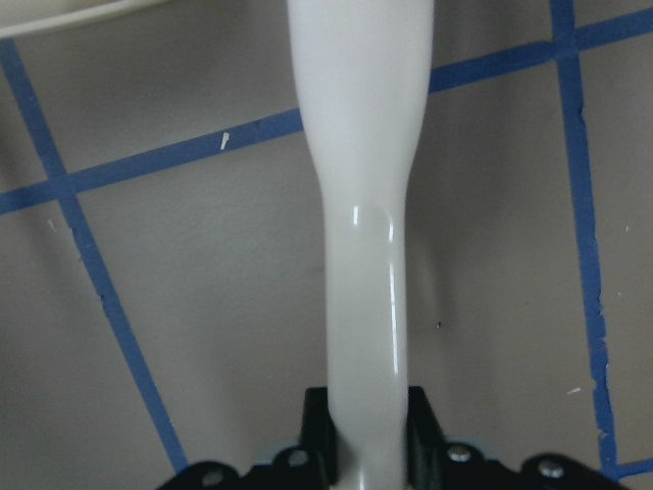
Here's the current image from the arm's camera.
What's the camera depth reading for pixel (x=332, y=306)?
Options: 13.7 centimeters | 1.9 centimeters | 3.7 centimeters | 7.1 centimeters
13.7 centimeters

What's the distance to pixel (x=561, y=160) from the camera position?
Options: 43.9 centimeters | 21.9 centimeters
21.9 centimeters

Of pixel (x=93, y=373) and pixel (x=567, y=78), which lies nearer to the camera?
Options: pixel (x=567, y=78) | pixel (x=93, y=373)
pixel (x=567, y=78)

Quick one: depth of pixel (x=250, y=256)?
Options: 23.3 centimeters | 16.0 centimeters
23.3 centimeters

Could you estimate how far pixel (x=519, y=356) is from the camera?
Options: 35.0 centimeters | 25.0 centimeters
25.0 centimeters

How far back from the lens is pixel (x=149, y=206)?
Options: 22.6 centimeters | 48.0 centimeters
22.6 centimeters

